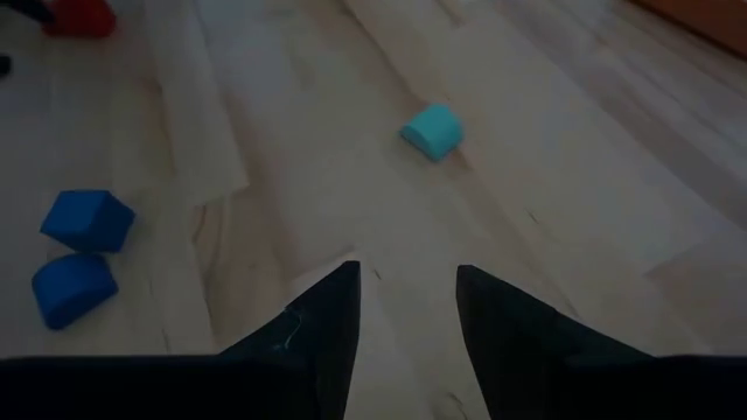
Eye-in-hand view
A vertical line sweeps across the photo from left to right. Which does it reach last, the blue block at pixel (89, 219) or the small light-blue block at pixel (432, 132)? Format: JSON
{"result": "the small light-blue block"}
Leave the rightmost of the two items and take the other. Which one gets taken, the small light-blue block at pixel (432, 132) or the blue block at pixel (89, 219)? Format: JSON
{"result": "the blue block"}
